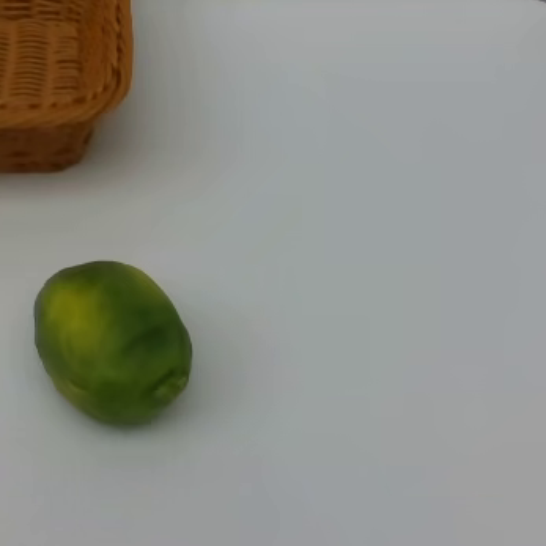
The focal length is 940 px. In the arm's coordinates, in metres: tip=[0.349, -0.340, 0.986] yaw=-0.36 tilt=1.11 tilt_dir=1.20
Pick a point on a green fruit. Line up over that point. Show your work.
Green fruit: pixel (114, 342)
Going straight down, the gripper lands: below the picture
Offset right in the picture: about -0.036 m
Offset up in the picture: about 0.172 m
Picture right, in the arm's axes = (cos(yaw), sin(yaw)) = (cos(-0.36), sin(-0.36)) = (0.936, -0.352)
Picture up, in the arm's axes = (-sin(yaw), cos(yaw)) = (0.352, 0.936)
Move = offset right * picture right + offset up * picture up = -0.036 * (0.936, -0.352) + 0.172 * (0.352, 0.936) = (0.027, 0.174) m
Target = tip + move = (0.349, -0.340) + (0.027, 0.174) = (0.376, -0.166) m
Distance to move = sqrt(0.027^2 + 0.174^2) = 0.176 m
Lined up already (within 0.02 m)? 0.176 >= 0.02, so no
